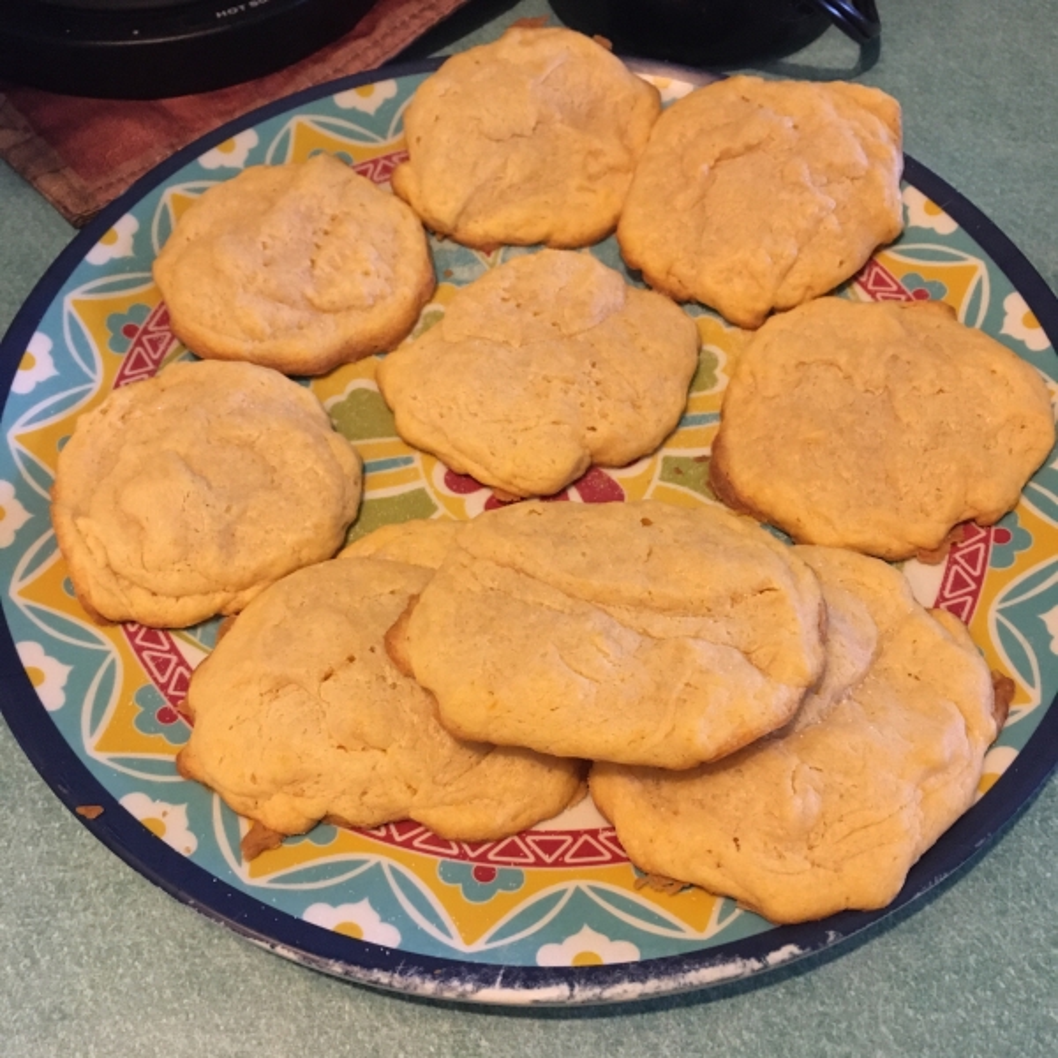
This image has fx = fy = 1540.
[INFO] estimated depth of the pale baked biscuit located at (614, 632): 34 centimeters.
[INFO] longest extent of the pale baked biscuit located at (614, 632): 9 centimeters.
